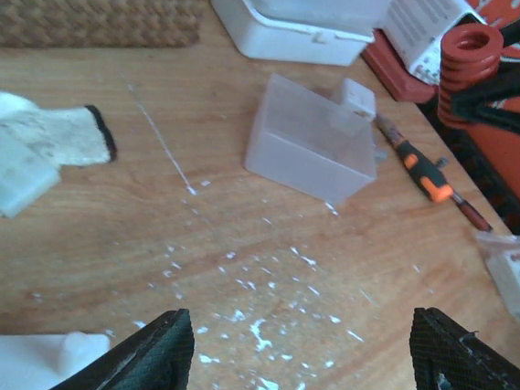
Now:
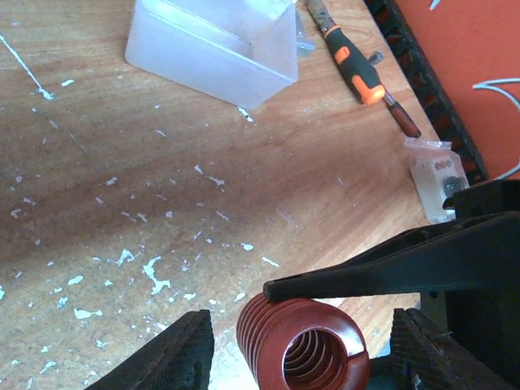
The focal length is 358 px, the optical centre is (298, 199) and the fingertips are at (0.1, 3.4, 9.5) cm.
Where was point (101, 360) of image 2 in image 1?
out of view
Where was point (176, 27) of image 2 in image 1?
[282, 140]
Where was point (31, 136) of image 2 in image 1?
[181, 219]
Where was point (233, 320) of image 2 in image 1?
[323, 385]
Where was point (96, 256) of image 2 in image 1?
[217, 312]
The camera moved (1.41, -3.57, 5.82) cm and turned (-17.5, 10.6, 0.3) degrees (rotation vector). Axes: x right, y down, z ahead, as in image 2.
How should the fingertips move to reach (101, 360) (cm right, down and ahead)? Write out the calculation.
In image 1: out of view, so can't triangulate
Depth by eye ≈ 23.0 cm
Right of the camera ≈ -12.8 cm
Down from the camera ≈ 10.5 cm
Offset = (right, down, depth) - fingertips = (-12.8, 10.5, 23.0) - (0.1, 3.4, 9.5) = (-12.9, 7.1, 13.5) cm
Between the fingers? no
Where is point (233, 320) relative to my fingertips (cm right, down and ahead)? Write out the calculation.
In image 1: (323, 385)
Lens distortion: small
Without the rotation = (323, 385) rotated by (17.5, -10.6, -0.3) degrees = (257, 262)
Disparity in y = 262 - 320 = -58 px
Pixels from centre = 262 - 199 = 63 px
Depth = (focal length × move down - pixels from centre × move ahead) / disparity = (358 × (-3.57) - 63 × 5.82) / (-58) = (-1278.06 - 366.66) / (-58) = -1644.72 / (-58) = 28.4 cm
Right of the camera = (x - centre x) × depth / focal length = (233 - 298) × 28.4 / 358 = -5.2 cm
Down from the camera = (y - centre y) × depth / focal length = (320 - 199) × 28.4 / 358 = 9.6 cm
Offset = (right, down, depth) - fingertips = (-5.2, 9.6, 28.4) - (0.1, 3.4, 9.5) = (-5.3, 6.2, 18.9) cm
Between the fingers? no
